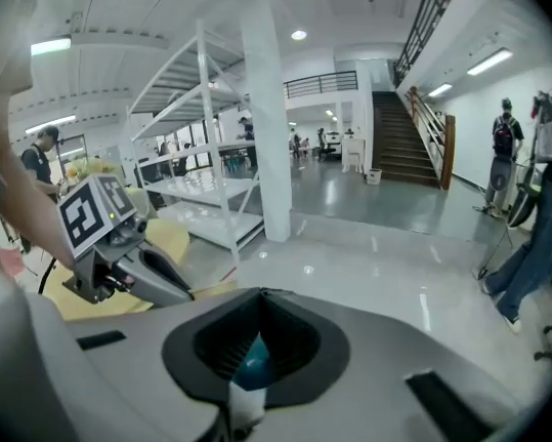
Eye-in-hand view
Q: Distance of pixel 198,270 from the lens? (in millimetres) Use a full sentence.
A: Along the camera's viewing axis, pixel 198,270 is 1304 mm out.
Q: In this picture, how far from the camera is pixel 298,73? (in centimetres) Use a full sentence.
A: Pixel 298,73 has a depth from the camera of 500.5 cm.
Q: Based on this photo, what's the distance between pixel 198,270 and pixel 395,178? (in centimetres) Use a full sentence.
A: Taking depth into account, pixel 198,270 and pixel 395,178 are 347.5 cm apart.
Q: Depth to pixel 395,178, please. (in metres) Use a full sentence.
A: The depth of pixel 395,178 is 2.531 m.
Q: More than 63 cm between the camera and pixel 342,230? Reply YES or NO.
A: YES
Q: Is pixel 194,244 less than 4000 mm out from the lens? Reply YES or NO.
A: YES
